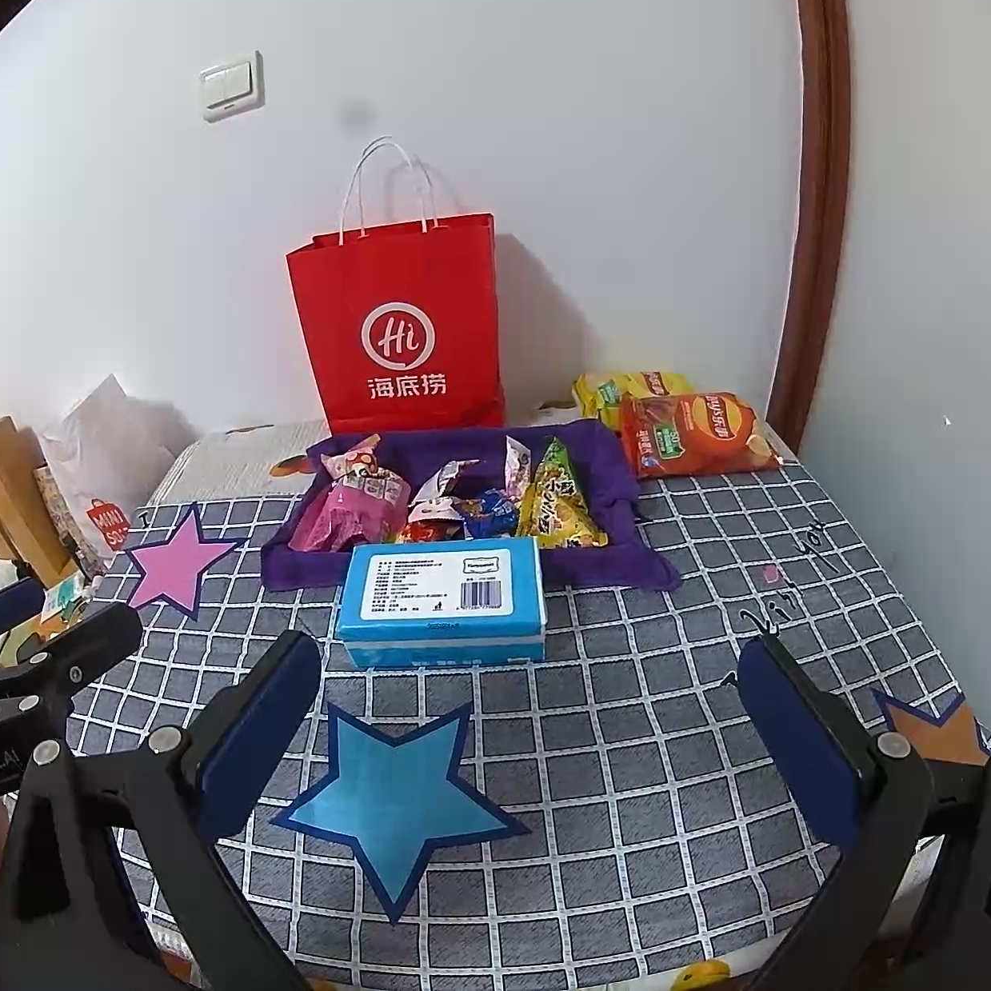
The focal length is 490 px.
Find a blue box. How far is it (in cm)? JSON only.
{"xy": [455, 602], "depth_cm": 35.4}
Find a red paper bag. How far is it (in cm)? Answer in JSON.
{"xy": [397, 306], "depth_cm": 49.7}
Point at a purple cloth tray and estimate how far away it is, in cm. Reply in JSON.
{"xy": [415, 454], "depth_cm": 58.0}
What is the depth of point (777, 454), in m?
0.556
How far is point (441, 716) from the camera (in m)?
0.340
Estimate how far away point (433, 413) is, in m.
0.589
